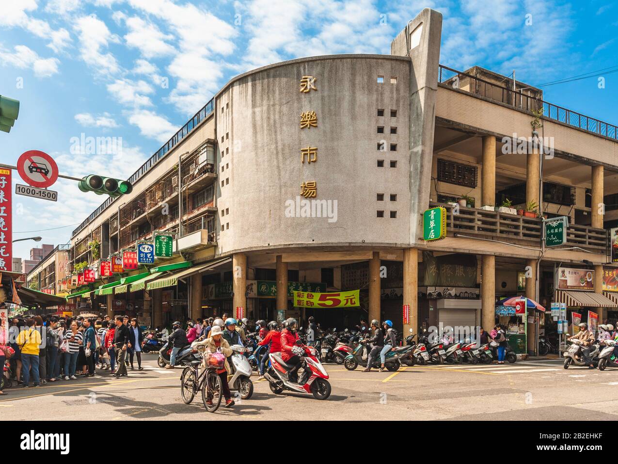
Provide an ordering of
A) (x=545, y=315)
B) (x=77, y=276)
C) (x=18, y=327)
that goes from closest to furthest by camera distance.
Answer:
(x=18, y=327) < (x=545, y=315) < (x=77, y=276)

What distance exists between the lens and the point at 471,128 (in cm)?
2851

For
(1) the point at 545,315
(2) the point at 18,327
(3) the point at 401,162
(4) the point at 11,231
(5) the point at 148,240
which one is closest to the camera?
(2) the point at 18,327

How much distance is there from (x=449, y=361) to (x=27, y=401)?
1669 centimetres

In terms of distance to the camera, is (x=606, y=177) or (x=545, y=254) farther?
(x=606, y=177)

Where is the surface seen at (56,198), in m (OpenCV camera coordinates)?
(-5.67, -0.76, 11.89)

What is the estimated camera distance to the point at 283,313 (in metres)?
28.3

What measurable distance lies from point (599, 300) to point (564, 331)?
6.77 meters

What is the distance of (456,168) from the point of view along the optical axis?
3290cm

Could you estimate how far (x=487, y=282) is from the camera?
2841cm

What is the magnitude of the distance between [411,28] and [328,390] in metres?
21.5

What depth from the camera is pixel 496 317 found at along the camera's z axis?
3092cm

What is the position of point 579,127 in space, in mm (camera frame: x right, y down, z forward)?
(17132, -6575, 33336)

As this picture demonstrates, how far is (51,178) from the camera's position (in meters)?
11.8

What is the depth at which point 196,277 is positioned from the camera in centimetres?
3534

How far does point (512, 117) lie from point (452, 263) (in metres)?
9.07

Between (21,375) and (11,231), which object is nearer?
(21,375)

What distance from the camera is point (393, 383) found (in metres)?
15.5

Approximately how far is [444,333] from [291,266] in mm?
10729

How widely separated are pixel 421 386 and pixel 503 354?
34.8 feet

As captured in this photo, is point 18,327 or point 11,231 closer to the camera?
point 18,327

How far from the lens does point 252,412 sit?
10.4 m

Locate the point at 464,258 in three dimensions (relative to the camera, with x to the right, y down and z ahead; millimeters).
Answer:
(9106, 1546, 30885)
